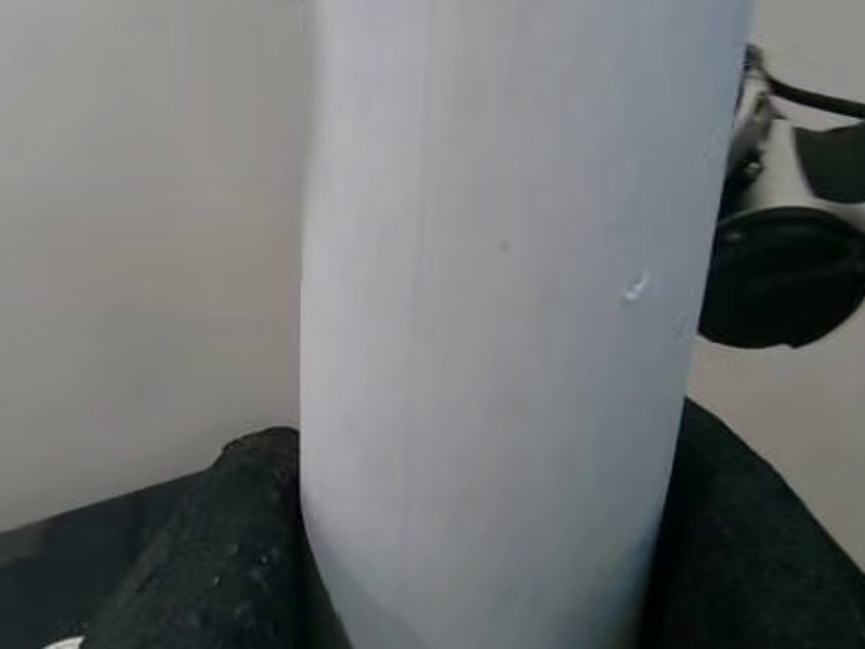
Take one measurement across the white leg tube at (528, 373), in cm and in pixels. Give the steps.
True size ≈ 3.4 cm
Endpoints: (303, 369), (684, 376)
Size in the image = √((684 − 303)² + (376 − 369)²) = 381 px
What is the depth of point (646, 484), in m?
0.07
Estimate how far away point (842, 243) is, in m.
0.27
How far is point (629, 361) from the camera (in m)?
0.06
